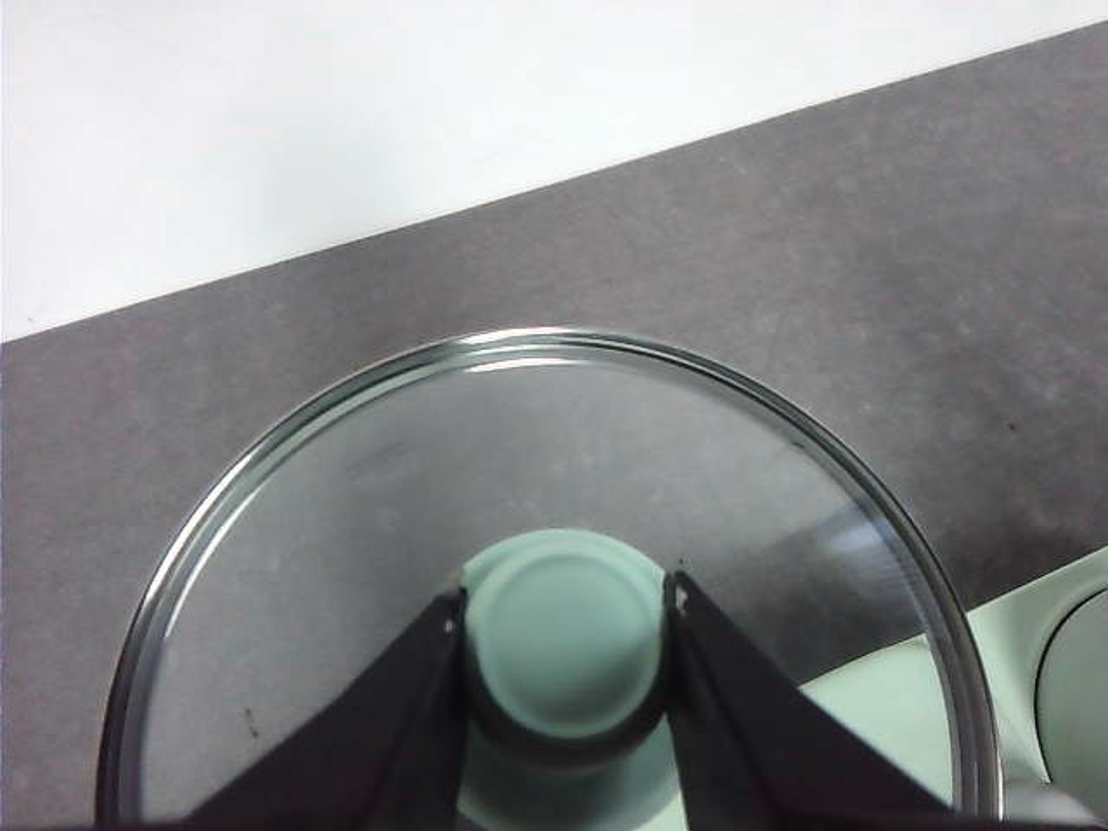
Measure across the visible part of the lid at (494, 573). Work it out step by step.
Actual span: about 15.0 cm
Endpoints: (155, 577), (938, 568)
Apparent span = sqrt((938 - 155)^2 + (577 - 568)^2) = 783 px
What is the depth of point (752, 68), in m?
0.557
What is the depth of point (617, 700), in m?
0.102
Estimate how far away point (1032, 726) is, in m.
0.333
